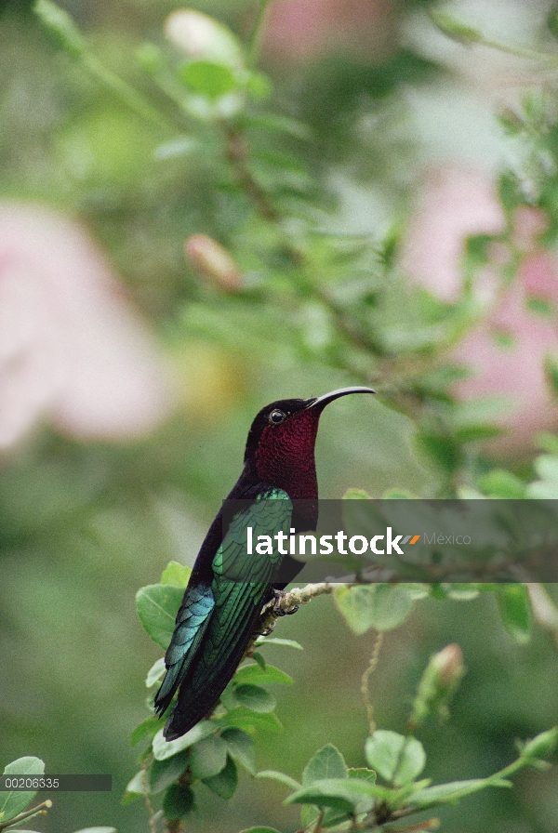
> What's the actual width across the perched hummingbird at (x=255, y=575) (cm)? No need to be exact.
3 cm
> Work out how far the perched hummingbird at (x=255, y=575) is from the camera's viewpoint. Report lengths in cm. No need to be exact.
35 cm
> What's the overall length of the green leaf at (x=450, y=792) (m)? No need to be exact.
0.03 m
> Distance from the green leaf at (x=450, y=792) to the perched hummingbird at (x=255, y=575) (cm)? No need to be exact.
8 cm
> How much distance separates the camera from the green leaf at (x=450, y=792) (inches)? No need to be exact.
13 in
